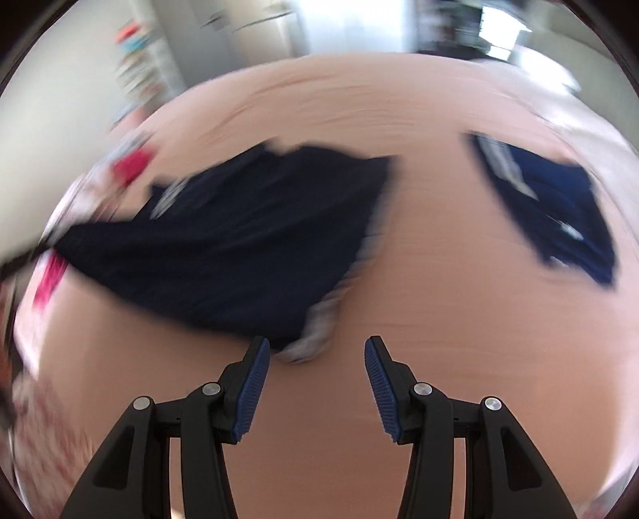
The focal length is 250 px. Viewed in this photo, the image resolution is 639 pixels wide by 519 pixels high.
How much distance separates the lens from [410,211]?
0.659 ft

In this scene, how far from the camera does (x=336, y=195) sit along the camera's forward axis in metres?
0.213

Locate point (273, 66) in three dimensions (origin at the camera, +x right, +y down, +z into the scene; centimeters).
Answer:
(-16.8, -77.3, 65.8)

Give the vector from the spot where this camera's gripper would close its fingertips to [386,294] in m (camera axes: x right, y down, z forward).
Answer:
(0.045, -0.024, 0.038)

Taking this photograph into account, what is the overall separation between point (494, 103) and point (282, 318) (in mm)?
570

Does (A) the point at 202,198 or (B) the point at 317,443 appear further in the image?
(A) the point at 202,198

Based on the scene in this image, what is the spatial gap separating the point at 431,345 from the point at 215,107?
26.09 inches

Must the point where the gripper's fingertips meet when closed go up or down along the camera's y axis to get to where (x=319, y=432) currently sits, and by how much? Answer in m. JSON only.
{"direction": "down", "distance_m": 0.058}

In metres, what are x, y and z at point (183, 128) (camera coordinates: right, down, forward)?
(-0.318, -0.346, 0.443)

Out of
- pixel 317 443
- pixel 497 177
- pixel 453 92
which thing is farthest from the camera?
pixel 453 92

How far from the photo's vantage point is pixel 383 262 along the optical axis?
18.0cm

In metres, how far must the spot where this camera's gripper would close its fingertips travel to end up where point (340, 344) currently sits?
0.030

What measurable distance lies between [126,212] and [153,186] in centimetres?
6.3

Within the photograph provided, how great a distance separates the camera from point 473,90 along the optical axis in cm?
36.2

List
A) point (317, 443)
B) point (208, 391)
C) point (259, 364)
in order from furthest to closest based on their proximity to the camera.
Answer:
point (317, 443)
point (259, 364)
point (208, 391)

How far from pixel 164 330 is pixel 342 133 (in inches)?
11.96

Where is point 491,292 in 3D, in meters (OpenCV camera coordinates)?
(0.127, 0.012, 0.152)

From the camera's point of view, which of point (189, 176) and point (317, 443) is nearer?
point (317, 443)

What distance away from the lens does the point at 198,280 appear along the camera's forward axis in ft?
0.633

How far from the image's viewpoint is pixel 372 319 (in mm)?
160

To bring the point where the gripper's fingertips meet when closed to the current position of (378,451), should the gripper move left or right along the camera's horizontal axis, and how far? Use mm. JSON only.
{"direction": "right", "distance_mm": 34}

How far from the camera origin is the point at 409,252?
7.12 inches

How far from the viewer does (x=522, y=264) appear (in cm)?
15.7

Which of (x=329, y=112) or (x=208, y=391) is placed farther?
(x=329, y=112)

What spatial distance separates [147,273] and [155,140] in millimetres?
490

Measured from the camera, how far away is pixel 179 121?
0.496m

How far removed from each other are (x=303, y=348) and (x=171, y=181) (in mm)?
325
